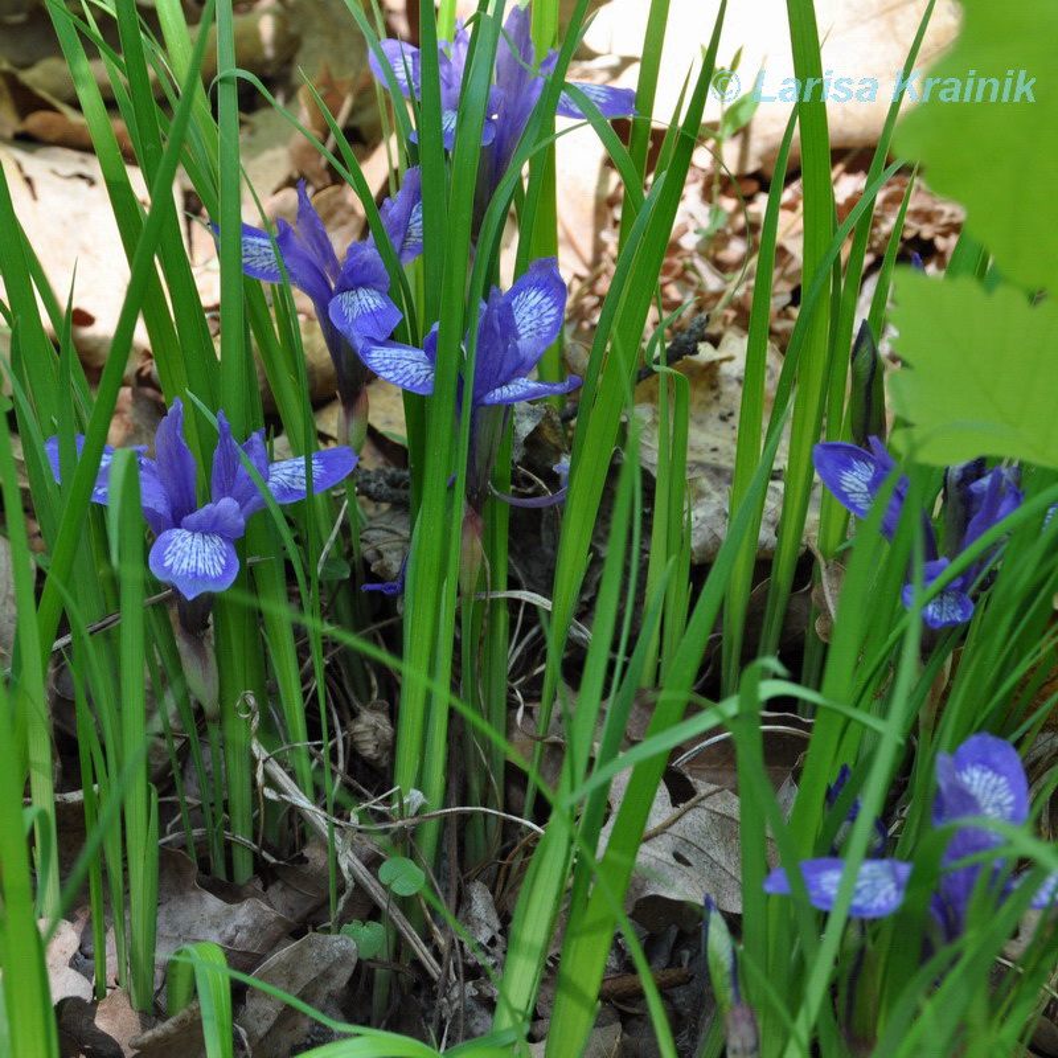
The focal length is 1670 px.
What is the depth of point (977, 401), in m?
0.20
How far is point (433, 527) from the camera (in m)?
0.26
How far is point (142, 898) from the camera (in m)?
0.25
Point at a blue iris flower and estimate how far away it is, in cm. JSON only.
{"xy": [228, 507], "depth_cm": 24.9}
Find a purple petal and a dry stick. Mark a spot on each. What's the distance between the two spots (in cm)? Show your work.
Purple petal: pixel (515, 85), depth ≈ 28.7 cm
Dry stick: pixel (347, 857), depth ≈ 26.9 cm
Difference across the image ≈ 13.2 cm
Depth difference = 28.7 - 26.9 = 1.8 cm
Straight-line distance = √(difference across the image² + depth difference²) = √(13.2² + 1.8²) = 13.3 cm
